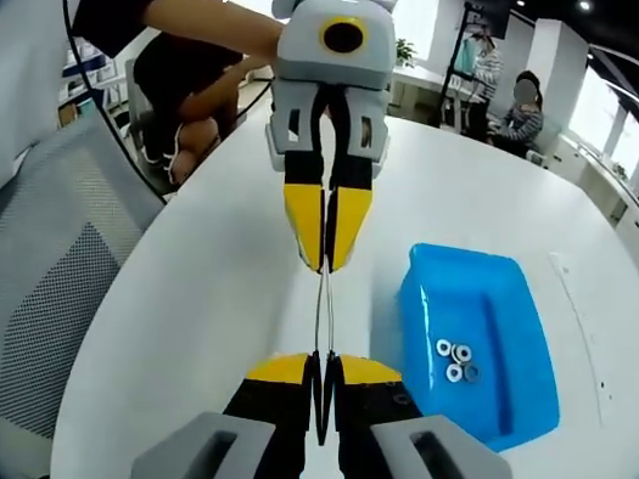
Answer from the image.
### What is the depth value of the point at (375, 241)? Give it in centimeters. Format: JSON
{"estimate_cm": 27.3}

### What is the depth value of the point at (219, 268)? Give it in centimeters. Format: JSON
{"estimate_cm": 22.9}

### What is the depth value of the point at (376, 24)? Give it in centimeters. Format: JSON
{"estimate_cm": 10.7}

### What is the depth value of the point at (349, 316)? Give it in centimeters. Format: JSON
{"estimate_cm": 20.6}

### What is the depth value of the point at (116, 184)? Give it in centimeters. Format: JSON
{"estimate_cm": 22.3}

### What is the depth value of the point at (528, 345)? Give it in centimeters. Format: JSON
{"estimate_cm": 14.9}

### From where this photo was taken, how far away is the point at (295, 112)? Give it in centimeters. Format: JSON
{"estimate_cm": 14.9}

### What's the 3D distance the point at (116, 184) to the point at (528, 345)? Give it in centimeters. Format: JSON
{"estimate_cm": 44.5}

